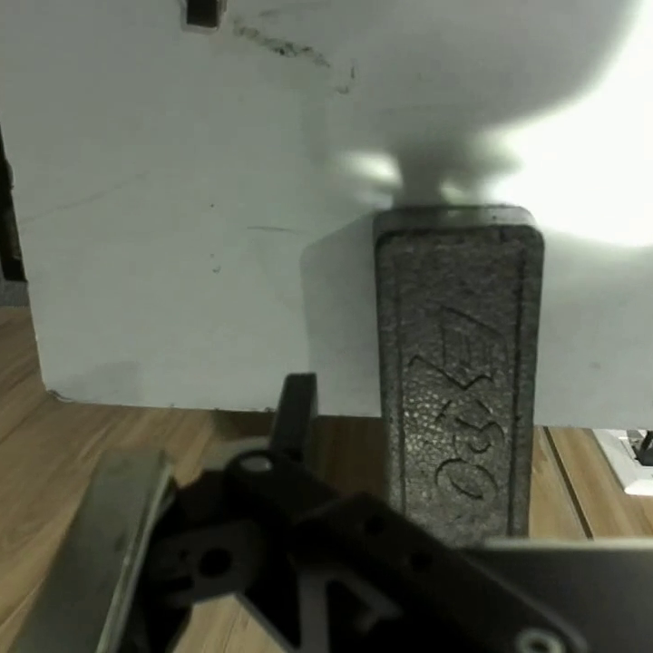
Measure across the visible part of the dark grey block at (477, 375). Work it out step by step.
Actual span ≈ 4.7 cm
Edge pixels: (381, 377), (534, 375)
Span in pixels = sqrt((534 - 381)^2 + (377 - 375)^2) = 153 px
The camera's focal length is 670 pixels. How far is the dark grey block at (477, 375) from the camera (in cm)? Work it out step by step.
Distance = focal length * actual span / span in pixels = 670 * 4.7 / 153 = 20.6 cm
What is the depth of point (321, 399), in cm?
24.5
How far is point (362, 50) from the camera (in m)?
0.203
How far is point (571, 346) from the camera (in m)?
0.229
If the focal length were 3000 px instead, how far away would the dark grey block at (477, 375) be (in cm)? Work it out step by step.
Distance = focal length * actual span / span in pixels = 3000 * 4.7 / 153 = 92.2 cm
